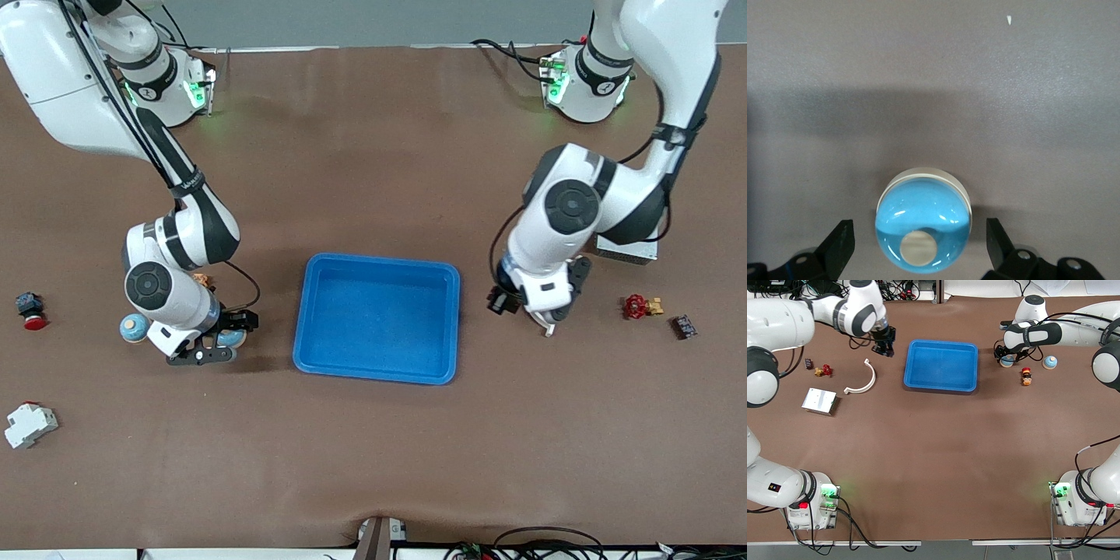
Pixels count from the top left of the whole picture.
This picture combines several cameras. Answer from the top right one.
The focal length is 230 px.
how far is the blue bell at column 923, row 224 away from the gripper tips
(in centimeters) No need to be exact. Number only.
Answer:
5
